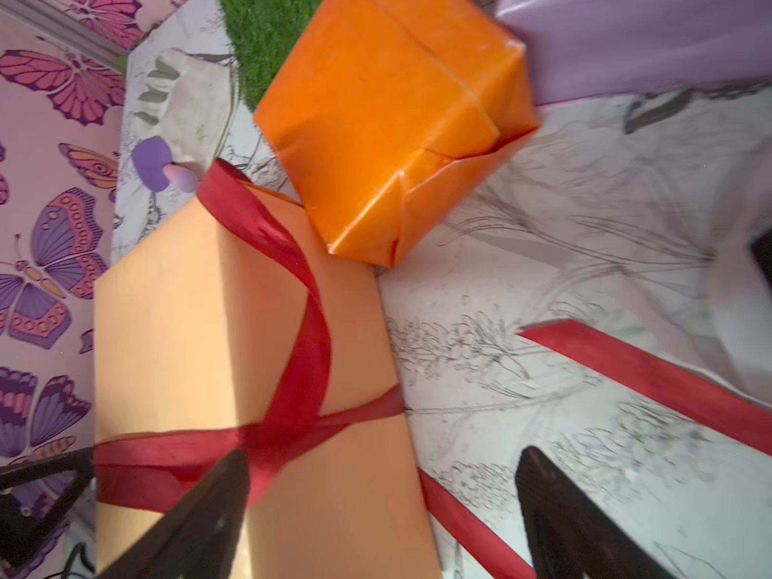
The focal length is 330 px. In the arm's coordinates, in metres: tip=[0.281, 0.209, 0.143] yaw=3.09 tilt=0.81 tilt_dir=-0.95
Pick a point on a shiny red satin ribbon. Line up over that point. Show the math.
Shiny red satin ribbon: at (644, 372)
Going straight down, the gripper lands at: (499, 396)
Error right in the image: about 0.074 m
Error up in the image: about 0.018 m
Image right, in the arm's axes = (cos(yaw), sin(yaw)) = (cos(3.09), sin(3.09)) = (-0.999, 0.052)
Image up, in the arm's axes = (-sin(yaw), cos(yaw)) = (-0.052, -0.999)
Move = error right * image right + error up * image up = 0.074 * (-0.999, 0.052) + 0.018 * (-0.052, -0.999) = (-0.075, -0.014) m
Goal = tip + move = (0.281, 0.209) + (-0.075, -0.014) = (0.206, 0.195) m
Distance to move = sqrt((-0.075)^2 + (-0.014)^2) = 0.076 m
Already lined up (within 0.02 m)? 0.076 >= 0.02, so no
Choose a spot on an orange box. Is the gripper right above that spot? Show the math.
Orange box: at (393, 113)
Going straight down, the gripper lands at: (499, 396)
Error right in the image: about -0.027 m
Error up in the image: about 0.144 m
Image right, in the arm's axes = (cos(yaw), sin(yaw)) = (cos(3.09), sin(3.09)) = (-0.999, 0.052)
Image up, in the arm's axes = (-sin(yaw), cos(yaw)) = (-0.052, -0.999)
Move = error right * image right + error up * image up = -0.027 * (-0.999, 0.052) + 0.144 * (-0.052, -0.999) = (0.019, -0.145) m
Goal = tip + move = (0.281, 0.209) + (0.019, -0.145) = (0.300, 0.064) m
Distance to move = sqrt(0.019^2 + (-0.145)^2) = 0.146 m
Lined up (within 0.02 m)? 0.146 >= 0.02, so no
